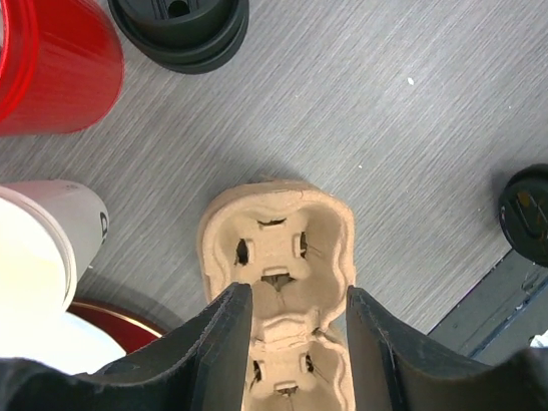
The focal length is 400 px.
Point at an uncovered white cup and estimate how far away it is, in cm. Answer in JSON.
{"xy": [25, 260], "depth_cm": 19.5}
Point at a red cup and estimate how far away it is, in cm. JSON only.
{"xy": [45, 60], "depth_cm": 17.4}
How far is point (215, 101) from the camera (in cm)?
30.4
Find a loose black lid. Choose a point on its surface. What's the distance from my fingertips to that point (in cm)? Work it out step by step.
Where the fingertips would meet: at (297, 291), depth ≈ 14.9 cm
Loose black lid: at (179, 24), depth ≈ 23.7 cm
Forward = object depth − fingertip depth = 23.7 − 14.9 = 8.8 cm
Right of the fingertips ≈ -7.4 cm
Down from the fingertips ≈ -15.1 cm
Total distance = √(forward² + right² + down²) = √(8.8² + (-7.4)² + (-15.1)²) = 19.0 cm
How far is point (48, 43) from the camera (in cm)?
17.5
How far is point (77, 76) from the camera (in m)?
0.215
